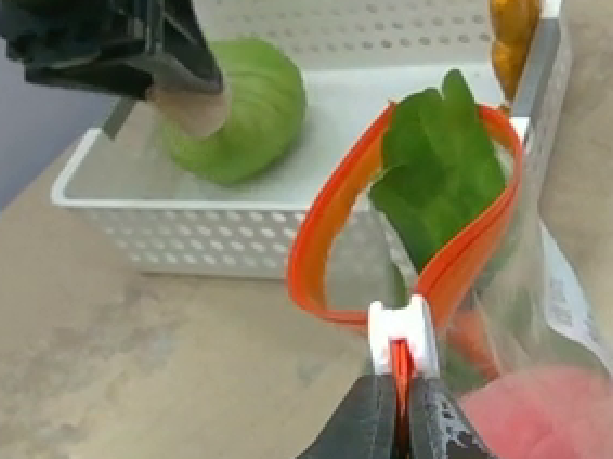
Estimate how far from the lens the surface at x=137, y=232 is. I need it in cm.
approx. 59.7 centimeters
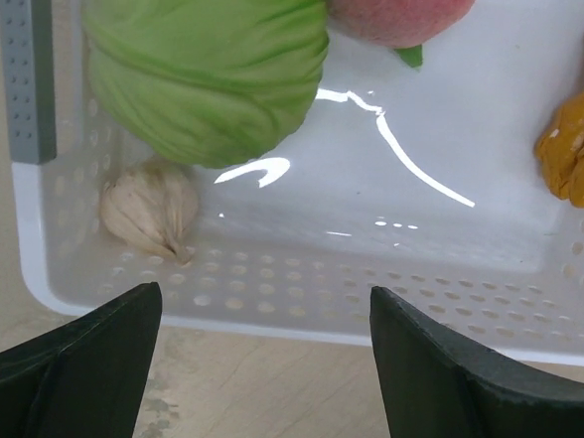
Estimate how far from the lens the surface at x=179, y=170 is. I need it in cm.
approx. 21.8 centimeters
